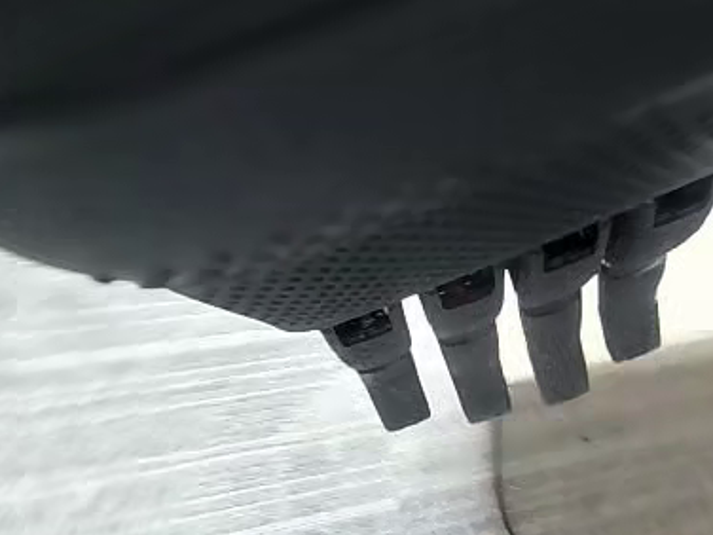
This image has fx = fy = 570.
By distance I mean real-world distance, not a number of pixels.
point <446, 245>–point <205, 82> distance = 3.5 cm.
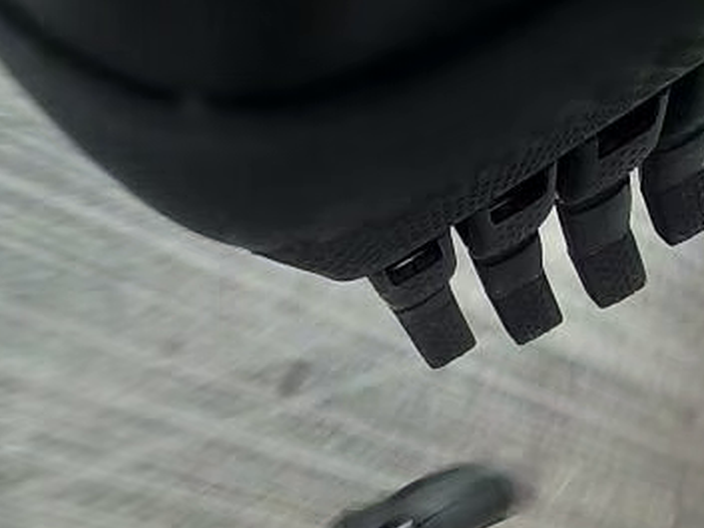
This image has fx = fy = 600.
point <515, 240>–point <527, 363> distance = 61.7 cm.
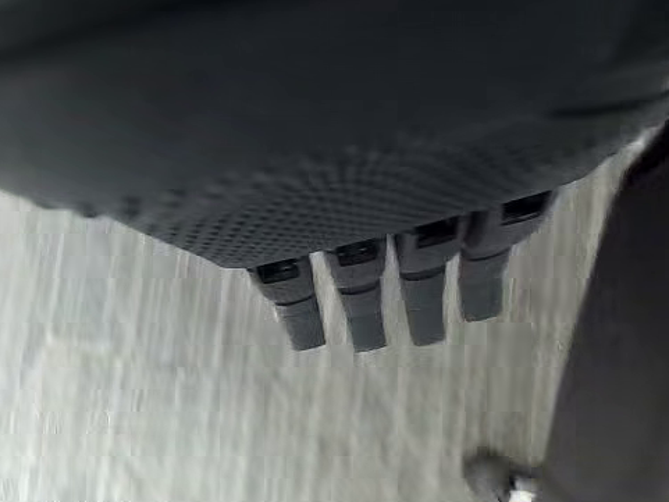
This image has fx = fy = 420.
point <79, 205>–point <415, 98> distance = 5.1 cm.
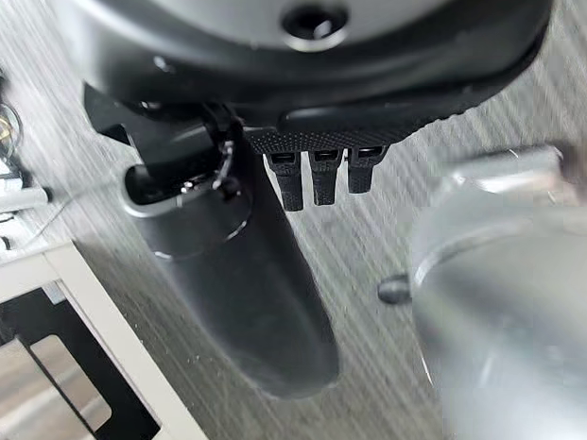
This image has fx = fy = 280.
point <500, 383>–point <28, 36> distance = 138.7 cm.
